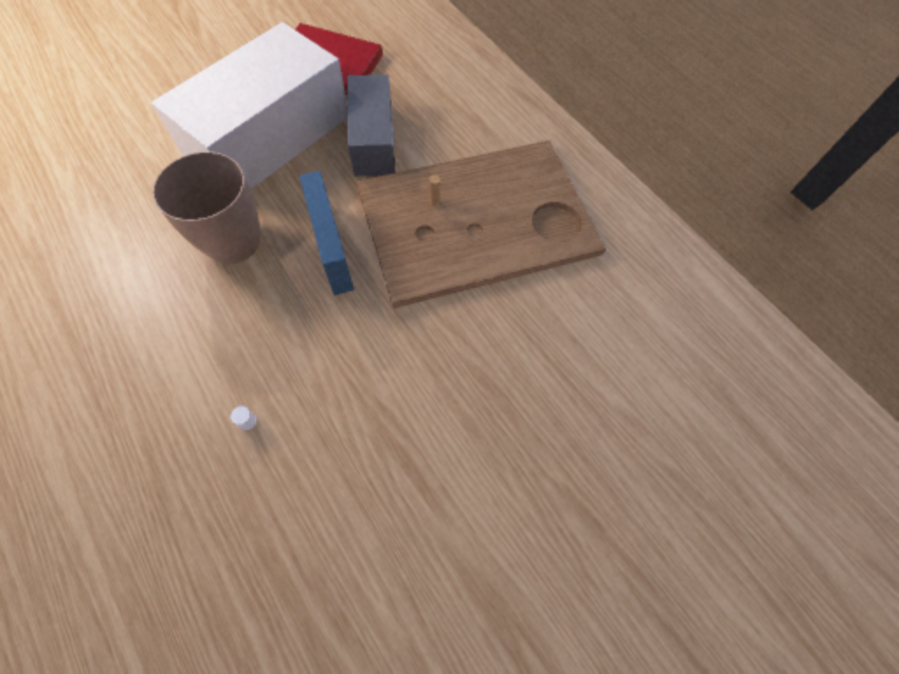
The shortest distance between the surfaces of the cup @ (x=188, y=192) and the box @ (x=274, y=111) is 1.5 cm.
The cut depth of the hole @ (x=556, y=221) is 0.9 cm.
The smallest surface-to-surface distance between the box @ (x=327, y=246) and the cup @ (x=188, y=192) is 4.4 cm.
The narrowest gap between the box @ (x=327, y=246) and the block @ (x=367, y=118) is 4.7 cm.
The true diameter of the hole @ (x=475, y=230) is 1.6 cm.
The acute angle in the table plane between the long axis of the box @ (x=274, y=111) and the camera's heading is 38°.
